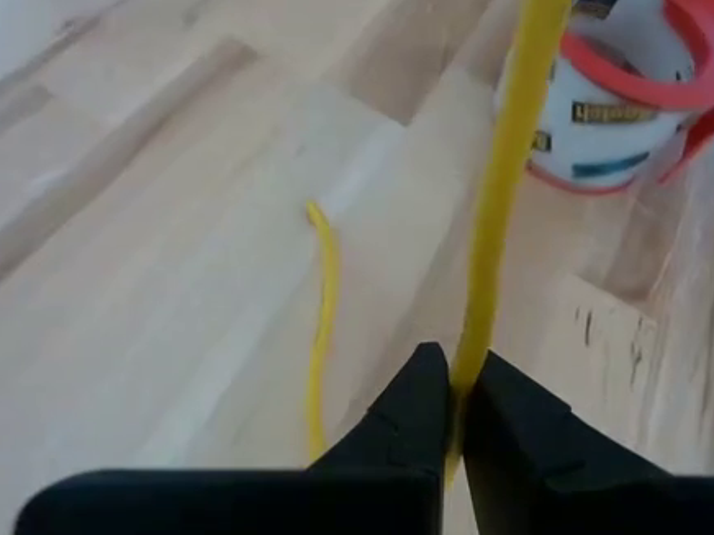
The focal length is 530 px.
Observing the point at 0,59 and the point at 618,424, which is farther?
the point at 0,59

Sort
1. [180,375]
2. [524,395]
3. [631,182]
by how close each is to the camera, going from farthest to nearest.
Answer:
[631,182]
[180,375]
[524,395]

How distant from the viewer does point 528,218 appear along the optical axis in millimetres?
222

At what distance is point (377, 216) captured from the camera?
0.678 ft

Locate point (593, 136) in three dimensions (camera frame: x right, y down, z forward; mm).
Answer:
(95, -53, 207)

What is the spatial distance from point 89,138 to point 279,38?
9.5cm

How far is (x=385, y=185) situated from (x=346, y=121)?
35 mm

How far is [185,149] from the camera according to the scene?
203mm

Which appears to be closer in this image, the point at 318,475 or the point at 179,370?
the point at 318,475

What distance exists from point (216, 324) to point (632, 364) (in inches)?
6.08

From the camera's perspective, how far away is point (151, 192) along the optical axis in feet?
0.63

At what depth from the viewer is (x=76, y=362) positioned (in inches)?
6.27

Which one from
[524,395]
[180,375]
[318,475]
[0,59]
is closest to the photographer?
[318,475]

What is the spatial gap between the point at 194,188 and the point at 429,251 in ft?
0.29

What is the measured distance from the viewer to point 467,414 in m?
0.09

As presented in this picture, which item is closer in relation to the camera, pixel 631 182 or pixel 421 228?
pixel 421 228

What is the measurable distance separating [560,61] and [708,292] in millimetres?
121

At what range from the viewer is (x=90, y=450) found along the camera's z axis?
5.85 inches

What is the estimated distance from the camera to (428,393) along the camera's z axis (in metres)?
0.08

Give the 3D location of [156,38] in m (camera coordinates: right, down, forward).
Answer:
(-0.083, -0.096, 0.228)

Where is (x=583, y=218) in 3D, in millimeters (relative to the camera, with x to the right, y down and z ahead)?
(101, -22, 229)

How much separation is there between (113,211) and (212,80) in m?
0.07

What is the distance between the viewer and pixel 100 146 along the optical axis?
0.20m
